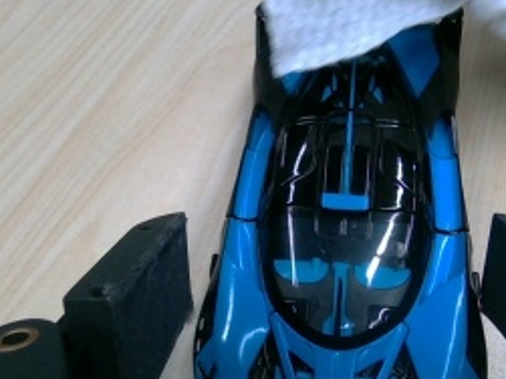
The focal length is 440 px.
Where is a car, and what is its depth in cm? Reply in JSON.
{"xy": [337, 355], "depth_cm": 10.0}
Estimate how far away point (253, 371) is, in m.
0.10
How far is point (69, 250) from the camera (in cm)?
14.3
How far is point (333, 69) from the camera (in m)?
0.12
